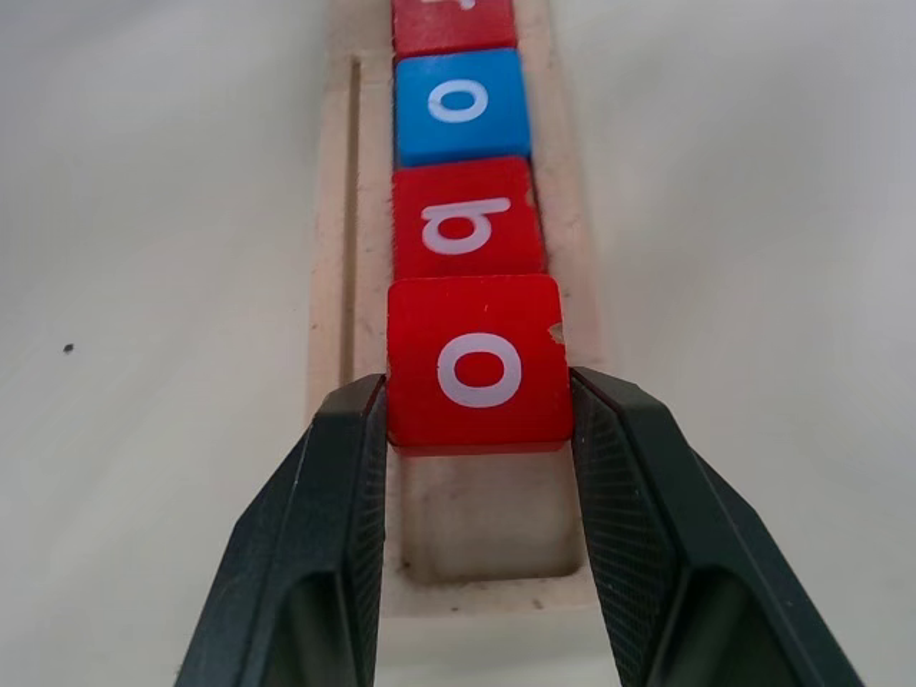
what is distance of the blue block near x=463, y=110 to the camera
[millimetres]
I'd estimate 126 millimetres.
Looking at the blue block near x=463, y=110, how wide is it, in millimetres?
I'd estimate 29 millimetres.
